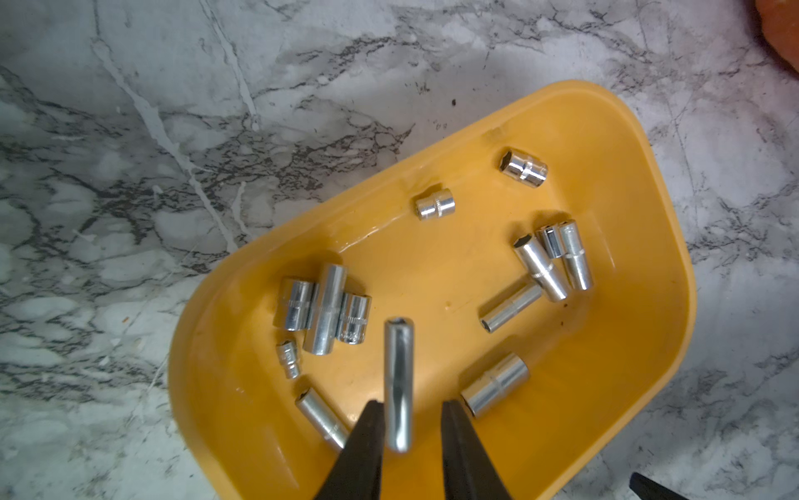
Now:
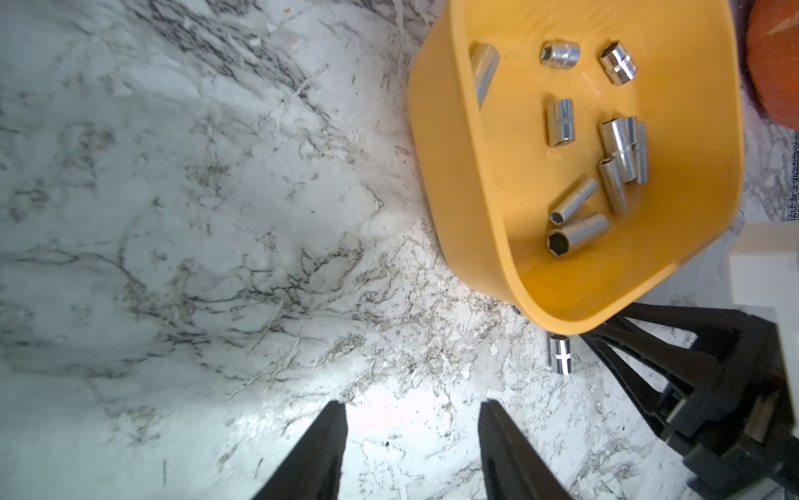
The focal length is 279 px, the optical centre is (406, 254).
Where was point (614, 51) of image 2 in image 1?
[512, 163]
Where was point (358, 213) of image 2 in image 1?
hidden
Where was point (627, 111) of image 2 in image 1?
[553, 207]
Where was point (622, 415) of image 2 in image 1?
out of view
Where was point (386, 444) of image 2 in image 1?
out of view
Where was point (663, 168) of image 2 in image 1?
[609, 268]
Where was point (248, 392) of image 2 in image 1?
out of view
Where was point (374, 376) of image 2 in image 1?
out of view
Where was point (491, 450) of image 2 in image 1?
on the gripper
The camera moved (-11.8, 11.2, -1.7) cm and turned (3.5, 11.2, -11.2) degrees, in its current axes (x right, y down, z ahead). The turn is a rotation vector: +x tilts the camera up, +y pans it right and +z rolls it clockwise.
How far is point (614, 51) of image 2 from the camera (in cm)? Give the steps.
Match in image 1: (512, 163)
Lens distortion: small, but non-square pixels can throw off triangulation
Estimated depth ≈ 21.2 cm
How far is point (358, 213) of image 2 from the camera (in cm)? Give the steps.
Match in image 1: hidden, so can't triangulate
Estimated depth ≈ 14.3 cm
